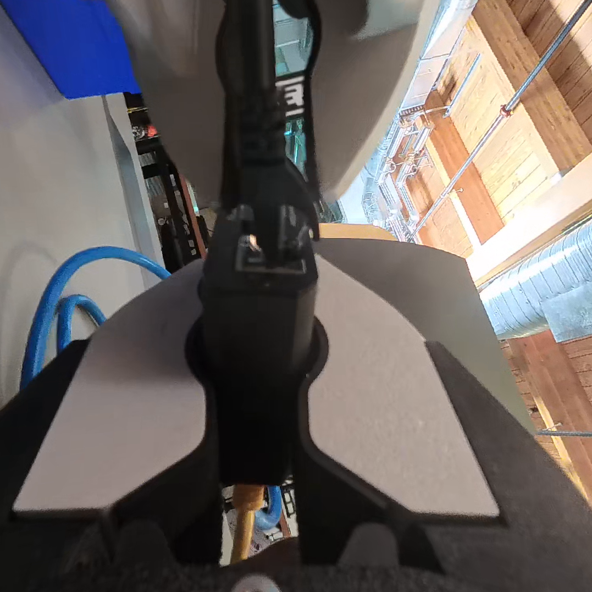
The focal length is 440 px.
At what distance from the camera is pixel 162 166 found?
2.625 m

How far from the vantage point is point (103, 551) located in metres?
0.061

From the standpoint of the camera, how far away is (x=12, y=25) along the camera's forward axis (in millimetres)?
263

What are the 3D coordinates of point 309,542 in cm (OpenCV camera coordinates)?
(0.2, 4.8, 8.6)

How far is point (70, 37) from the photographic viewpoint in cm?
28.4

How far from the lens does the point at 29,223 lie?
0.682ft

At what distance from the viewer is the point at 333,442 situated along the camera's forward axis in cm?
7.3

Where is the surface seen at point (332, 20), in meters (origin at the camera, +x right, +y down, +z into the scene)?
(0.006, -0.052, 0.084)

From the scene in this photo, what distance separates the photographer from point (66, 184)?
11.24 inches

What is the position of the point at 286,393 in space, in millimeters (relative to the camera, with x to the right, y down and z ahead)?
(-3, 19, 86)

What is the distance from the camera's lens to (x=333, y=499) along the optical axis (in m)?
0.070

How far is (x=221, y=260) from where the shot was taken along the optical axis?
78 mm

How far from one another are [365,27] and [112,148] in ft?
1.570
